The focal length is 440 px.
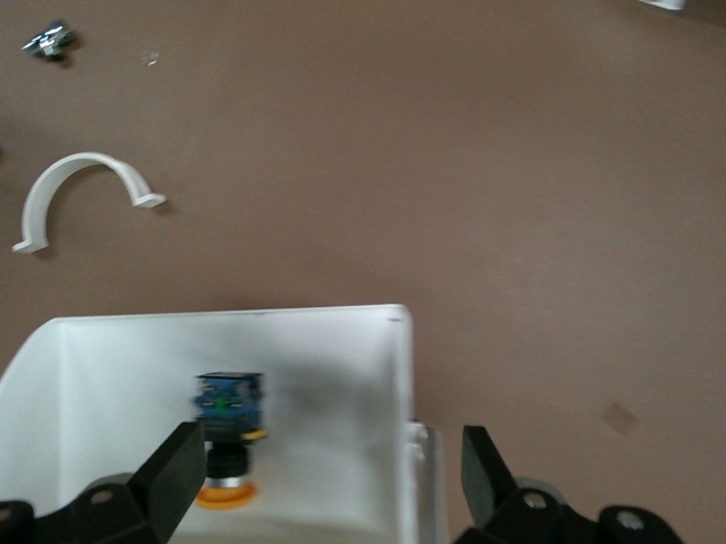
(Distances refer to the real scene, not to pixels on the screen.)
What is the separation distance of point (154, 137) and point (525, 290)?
48.2 cm

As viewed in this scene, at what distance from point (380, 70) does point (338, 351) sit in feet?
1.17

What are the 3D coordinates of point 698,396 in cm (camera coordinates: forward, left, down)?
(44.0, -33.6, 12.4)

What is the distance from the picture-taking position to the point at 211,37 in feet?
1.77

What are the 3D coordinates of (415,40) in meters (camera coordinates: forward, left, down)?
(0.500, -0.057, -0.268)

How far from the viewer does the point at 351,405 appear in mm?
302

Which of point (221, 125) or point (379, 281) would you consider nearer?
point (379, 281)

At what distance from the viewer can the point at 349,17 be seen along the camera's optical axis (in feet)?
1.69

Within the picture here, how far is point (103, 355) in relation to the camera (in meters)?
0.32

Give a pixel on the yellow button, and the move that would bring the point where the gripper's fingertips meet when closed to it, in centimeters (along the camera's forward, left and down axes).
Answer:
(230, 426), offset (11.1, 7.4, 3.6)

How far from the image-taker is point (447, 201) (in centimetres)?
48.7

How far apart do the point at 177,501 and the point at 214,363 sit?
0.628 ft

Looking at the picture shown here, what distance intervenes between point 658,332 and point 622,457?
134 millimetres

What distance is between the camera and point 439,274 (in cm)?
48.5

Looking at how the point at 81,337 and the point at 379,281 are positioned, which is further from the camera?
the point at 379,281

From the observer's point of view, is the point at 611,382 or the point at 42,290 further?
the point at 42,290

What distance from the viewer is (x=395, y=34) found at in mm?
505

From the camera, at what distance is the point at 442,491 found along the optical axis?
18.36 inches
